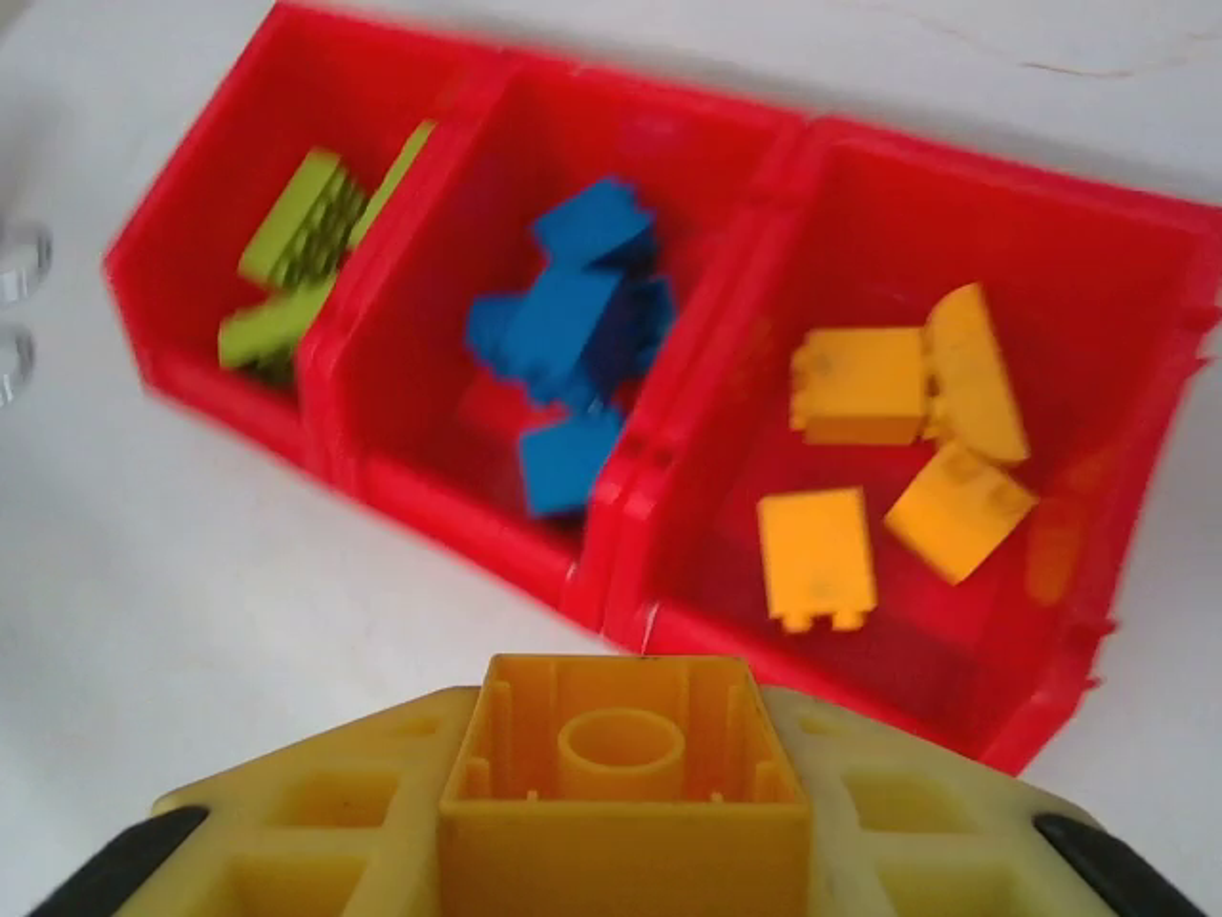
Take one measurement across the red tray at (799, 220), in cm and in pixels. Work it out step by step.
Actual size: about 17.9 cm
Edges: (559, 611), (722, 95)
Apparent size = sqrt((722 - 559)^2 + (611 - 95)^2) = 541 px
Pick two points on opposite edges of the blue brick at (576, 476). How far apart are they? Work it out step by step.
Actual size: about 3.4 cm
Edges: (567, 418), (582, 508)
Apparent size = sqrt((582 - 567)^2 + (508 - 418)^2) = 91 px
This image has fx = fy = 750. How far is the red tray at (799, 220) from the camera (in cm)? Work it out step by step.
Distance from the camera = focal length * actual size / apparent size = 750 * 17.9 / 541 = 24.8 cm
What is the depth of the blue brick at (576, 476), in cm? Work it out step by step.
Distance from the camera = focal length * actual size / apparent size = 750 * 3.4 / 91 = 28.0 cm
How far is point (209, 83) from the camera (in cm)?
43.7
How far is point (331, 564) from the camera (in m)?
0.320
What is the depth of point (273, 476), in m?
0.341
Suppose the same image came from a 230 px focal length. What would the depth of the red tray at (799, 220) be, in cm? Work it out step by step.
Distance from the camera = focal length * actual size / apparent size = 230 * 17.9 / 541 = 7.6 cm
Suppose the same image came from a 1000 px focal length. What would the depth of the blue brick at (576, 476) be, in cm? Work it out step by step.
Distance from the camera = focal length * actual size / apparent size = 1000 * 3.4 / 91 = 37.4 cm
